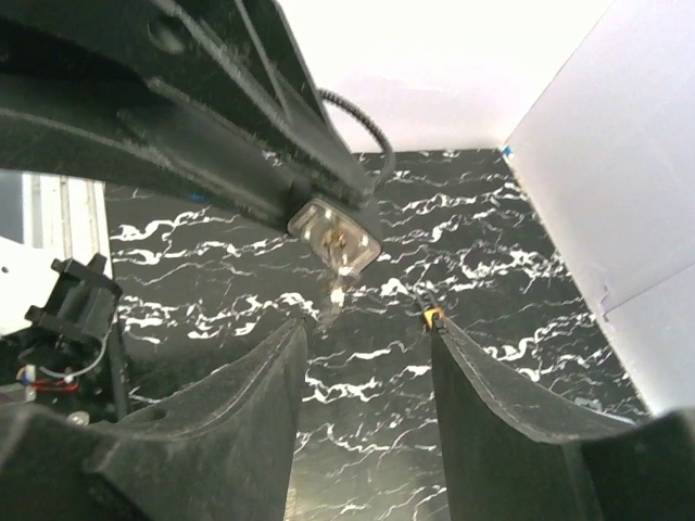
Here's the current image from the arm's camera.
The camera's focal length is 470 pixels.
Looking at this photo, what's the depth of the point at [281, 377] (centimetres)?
~10.9cm.
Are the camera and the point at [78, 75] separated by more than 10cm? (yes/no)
Yes.
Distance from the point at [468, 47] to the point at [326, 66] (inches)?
~8.9in.
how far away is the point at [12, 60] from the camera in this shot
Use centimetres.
~11.8cm.
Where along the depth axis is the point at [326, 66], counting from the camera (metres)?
~0.689m.
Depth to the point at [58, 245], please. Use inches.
~22.8in.
